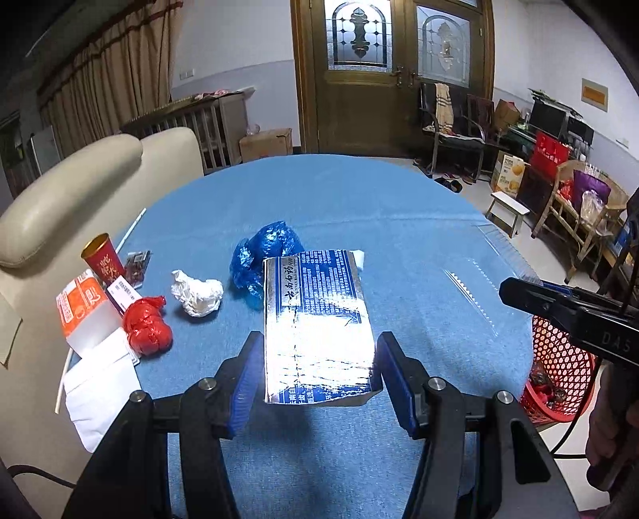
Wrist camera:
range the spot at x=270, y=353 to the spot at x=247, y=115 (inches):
107.2
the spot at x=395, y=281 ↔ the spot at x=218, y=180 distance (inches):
21.8
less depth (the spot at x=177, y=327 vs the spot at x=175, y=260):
spot at x=177, y=327
